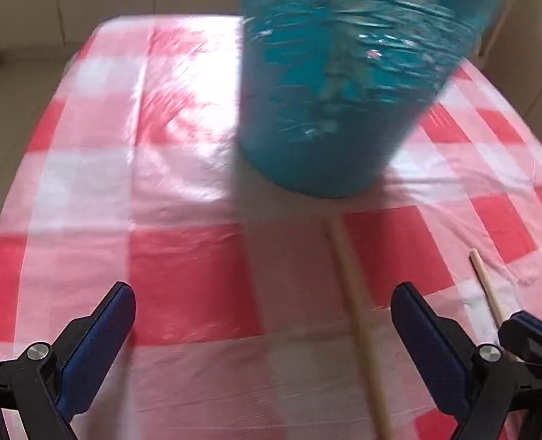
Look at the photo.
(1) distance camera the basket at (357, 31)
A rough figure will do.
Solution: 92 millimeters
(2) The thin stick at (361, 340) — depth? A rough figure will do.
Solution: 132 millimeters
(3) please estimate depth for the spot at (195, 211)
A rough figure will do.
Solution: 156 millimeters
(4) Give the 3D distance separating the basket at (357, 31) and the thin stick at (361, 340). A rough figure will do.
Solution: 125 millimeters
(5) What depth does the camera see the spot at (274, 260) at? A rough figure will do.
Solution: 149 millimeters
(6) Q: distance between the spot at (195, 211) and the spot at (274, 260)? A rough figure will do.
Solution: 46 millimeters
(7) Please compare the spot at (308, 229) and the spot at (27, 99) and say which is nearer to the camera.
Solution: the spot at (308, 229)
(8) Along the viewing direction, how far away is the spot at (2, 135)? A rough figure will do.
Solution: 674 millimeters
